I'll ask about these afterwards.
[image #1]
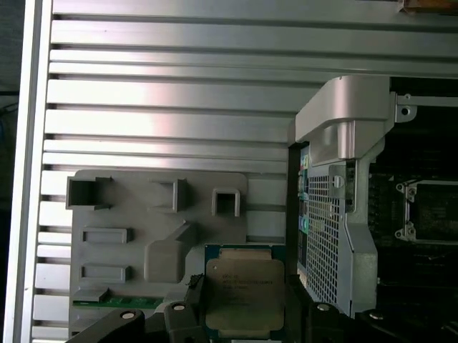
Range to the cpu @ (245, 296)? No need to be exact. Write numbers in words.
fifteen centimetres
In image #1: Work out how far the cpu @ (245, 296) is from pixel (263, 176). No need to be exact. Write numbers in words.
twenty-two centimetres
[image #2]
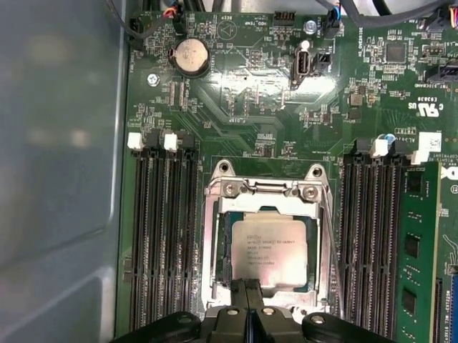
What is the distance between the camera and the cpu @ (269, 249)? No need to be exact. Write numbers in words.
sixteen centimetres
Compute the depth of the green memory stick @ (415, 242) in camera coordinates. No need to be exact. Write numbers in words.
fifteen centimetres
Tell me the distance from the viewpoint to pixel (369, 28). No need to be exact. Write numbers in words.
seventeen centimetres
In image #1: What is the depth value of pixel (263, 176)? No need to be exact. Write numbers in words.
thirty-six centimetres
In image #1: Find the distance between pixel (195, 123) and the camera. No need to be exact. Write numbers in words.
thirty-six centimetres
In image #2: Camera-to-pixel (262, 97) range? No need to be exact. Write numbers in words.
seventeen centimetres
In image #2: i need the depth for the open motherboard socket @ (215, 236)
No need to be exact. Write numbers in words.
seventeen centimetres
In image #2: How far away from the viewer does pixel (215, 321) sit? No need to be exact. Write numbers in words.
ten centimetres
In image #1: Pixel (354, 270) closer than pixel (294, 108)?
yes
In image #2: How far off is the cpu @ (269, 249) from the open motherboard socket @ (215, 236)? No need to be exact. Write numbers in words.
three centimetres
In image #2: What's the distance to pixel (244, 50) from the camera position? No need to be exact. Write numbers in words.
seventeen centimetres
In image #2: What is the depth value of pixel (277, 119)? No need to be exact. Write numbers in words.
seventeen centimetres
